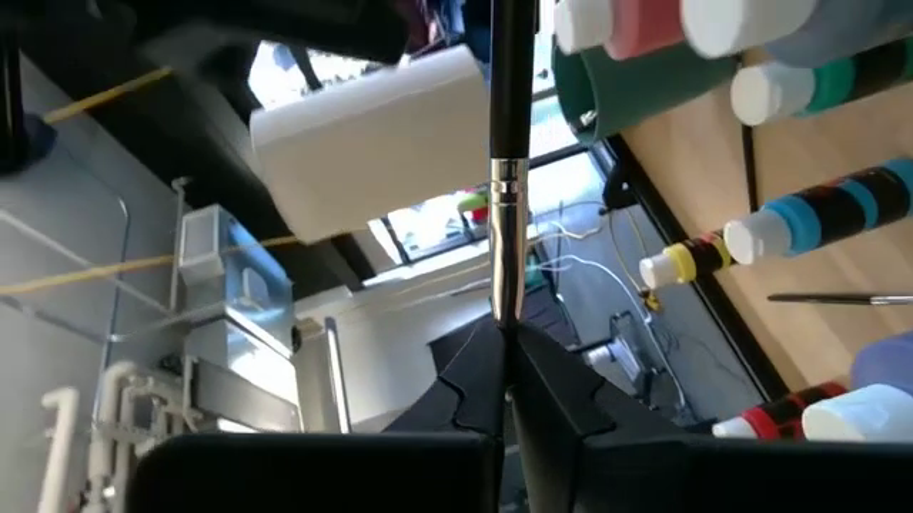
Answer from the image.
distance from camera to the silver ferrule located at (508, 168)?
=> 8.9 centimeters, roughly.
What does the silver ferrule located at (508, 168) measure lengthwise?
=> That's around 3.5 centimeters.
